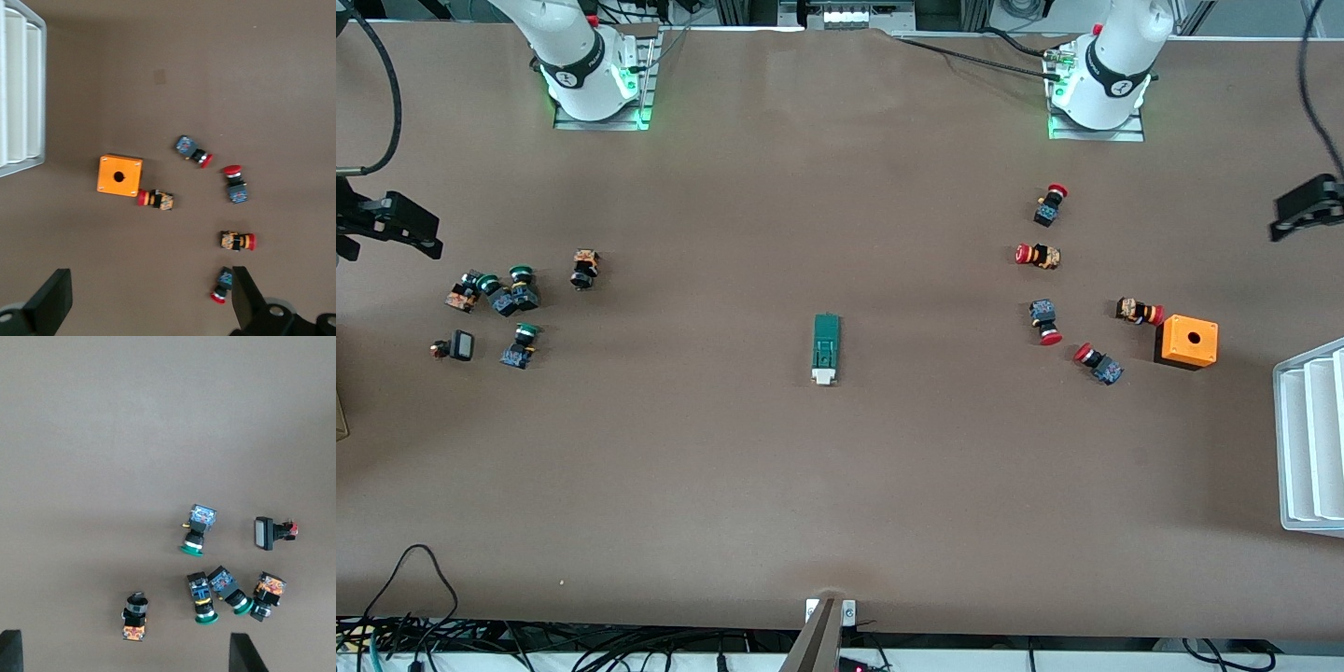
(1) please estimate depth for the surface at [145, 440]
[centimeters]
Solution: about 56.0 cm
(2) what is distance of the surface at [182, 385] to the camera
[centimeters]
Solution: about 55.4 cm
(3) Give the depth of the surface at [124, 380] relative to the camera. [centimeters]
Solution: about 54.9 cm
